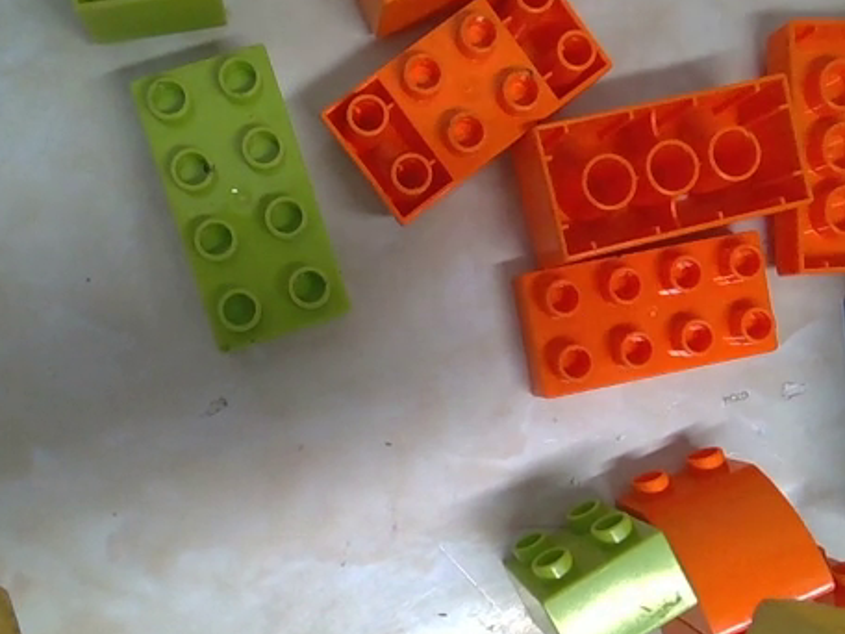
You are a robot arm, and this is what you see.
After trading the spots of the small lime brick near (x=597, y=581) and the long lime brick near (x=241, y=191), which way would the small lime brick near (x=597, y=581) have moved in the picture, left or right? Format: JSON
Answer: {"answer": "left"}
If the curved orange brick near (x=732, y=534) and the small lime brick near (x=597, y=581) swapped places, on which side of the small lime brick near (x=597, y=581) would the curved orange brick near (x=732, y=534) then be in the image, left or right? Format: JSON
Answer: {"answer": "left"}
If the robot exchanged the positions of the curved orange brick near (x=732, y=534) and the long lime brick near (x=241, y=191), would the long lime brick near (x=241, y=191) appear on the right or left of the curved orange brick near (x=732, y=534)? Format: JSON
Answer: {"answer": "right"}
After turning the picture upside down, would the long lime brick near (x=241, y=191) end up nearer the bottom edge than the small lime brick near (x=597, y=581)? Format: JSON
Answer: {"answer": "yes"}
